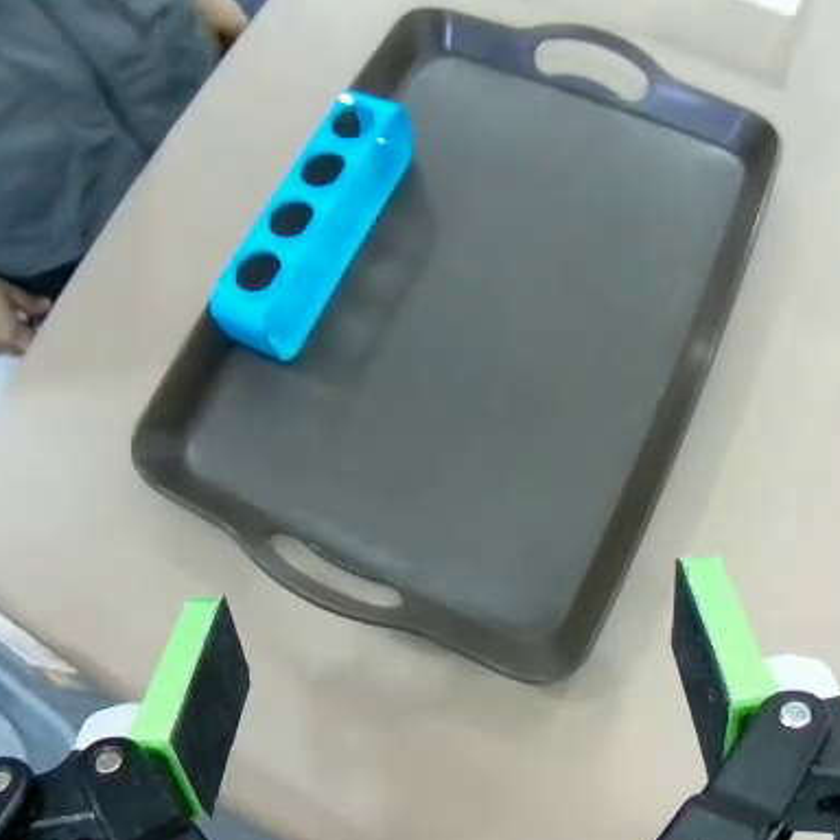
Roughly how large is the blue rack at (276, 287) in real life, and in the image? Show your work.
Actual size ≈ 17.2 cm
Opposite edges: (244, 342), (384, 102)
Size in pixels = √((384 - 244)² + (342 - 102)²) = 278 px
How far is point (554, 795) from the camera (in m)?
0.38
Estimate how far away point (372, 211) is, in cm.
49.9
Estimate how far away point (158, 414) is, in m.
0.46
